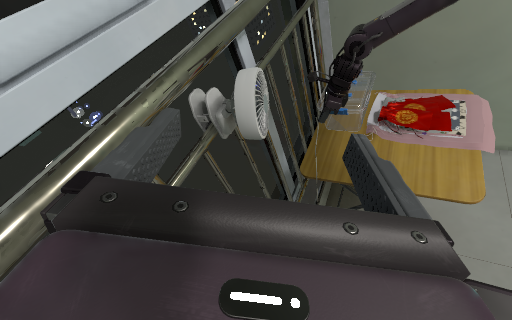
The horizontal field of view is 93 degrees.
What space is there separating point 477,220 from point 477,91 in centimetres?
60.7

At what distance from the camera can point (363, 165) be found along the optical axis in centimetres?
13.5

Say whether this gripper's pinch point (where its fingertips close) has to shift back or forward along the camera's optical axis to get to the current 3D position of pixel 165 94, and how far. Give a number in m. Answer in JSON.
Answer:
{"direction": "forward", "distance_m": 0.255}

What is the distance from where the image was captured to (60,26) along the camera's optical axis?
0.382m

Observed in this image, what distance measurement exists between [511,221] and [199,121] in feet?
4.650

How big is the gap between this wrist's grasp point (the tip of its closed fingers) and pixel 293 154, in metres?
0.890

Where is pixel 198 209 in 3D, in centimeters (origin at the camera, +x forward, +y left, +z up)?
(7.1, 1.7, -1.4)

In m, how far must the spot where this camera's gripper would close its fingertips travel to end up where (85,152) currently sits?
0.285

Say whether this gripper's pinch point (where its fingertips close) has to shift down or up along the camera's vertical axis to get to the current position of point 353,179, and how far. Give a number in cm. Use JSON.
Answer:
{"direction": "down", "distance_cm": 2.9}

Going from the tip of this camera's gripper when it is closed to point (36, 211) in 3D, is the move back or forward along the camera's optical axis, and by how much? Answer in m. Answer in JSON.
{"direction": "forward", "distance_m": 0.121}

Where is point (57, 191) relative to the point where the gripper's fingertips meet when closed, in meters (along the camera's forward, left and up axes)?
(0.136, 0.249, -0.056)

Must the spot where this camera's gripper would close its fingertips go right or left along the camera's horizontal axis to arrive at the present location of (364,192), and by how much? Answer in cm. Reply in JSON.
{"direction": "right", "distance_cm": 5.2}

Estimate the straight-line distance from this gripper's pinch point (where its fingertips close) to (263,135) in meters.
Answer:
0.340

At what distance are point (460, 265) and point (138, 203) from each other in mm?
91

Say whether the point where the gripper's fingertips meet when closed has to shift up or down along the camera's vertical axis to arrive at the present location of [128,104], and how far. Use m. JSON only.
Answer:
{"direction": "up", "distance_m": 0.069}

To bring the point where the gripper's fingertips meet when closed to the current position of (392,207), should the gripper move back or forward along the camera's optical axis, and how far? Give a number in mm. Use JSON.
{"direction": "back", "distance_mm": 59}

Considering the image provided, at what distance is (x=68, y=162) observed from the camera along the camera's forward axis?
314mm

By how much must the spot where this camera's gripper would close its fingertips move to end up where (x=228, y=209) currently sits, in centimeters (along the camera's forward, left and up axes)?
(-9.0, 1.4, -3.2)

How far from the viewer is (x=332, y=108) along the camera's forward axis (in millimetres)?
768

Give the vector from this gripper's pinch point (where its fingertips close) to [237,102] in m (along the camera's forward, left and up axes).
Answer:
(0.271, 0.038, 0.085)
